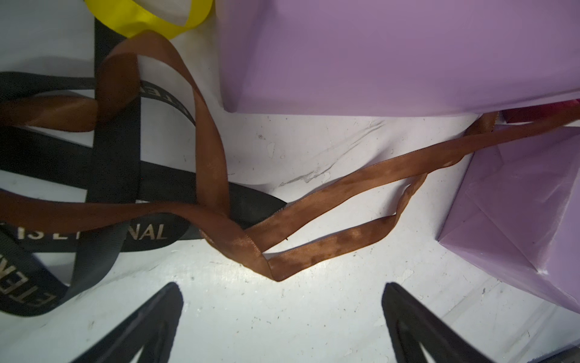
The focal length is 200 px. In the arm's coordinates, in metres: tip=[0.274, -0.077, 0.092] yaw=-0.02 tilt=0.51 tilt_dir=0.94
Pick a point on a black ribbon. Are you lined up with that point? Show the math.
Black ribbon: at (113, 150)
Going straight down, the gripper lands at: (259, 242)
Gap right in the image ≈ -0.093 m
Gap up in the image ≈ 0.066 m
Image right, in the arm's axes = (cos(yaw), sin(yaw)) = (cos(-0.02), sin(-0.02)) = (1.000, -0.020)
Image up, in the arm's axes = (-sin(yaw), cos(yaw)) = (0.020, 1.000)
Move = gap right × image right + gap up × image up = -0.093 × (1.000, -0.020) + 0.066 × (0.020, 1.000) = (-0.092, 0.068) m
New position = tip + move = (0.274, -0.077) + (-0.092, 0.068) = (0.182, -0.009) m
Length of the move = √((-0.092)² + 0.068²) = 0.114 m
Lined up (within 0.02 m)? 0.114 ≥ 0.02, so no
